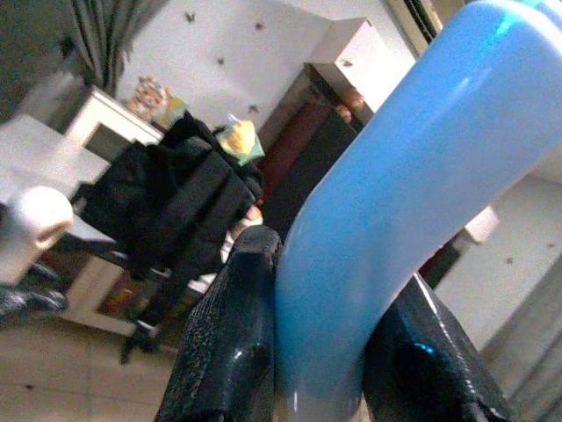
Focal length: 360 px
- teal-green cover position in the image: Not in the image.
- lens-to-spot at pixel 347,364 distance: 2.6 inches.
